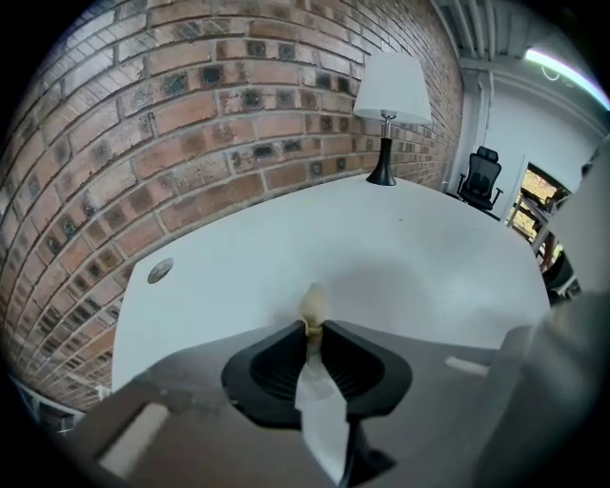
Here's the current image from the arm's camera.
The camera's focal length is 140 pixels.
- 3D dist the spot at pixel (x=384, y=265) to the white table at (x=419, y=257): 5.9 cm
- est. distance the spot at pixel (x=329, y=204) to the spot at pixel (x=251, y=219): 16.6 cm
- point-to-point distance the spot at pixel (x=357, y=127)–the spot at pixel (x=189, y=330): 61.5 cm
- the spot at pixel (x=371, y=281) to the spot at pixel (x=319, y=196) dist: 24.9 cm
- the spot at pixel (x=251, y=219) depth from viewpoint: 27.4 cm
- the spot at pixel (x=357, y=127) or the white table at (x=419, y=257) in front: The white table at (x=419, y=257)
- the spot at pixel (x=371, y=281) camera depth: 15.0 cm
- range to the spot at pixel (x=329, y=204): 29.9 cm
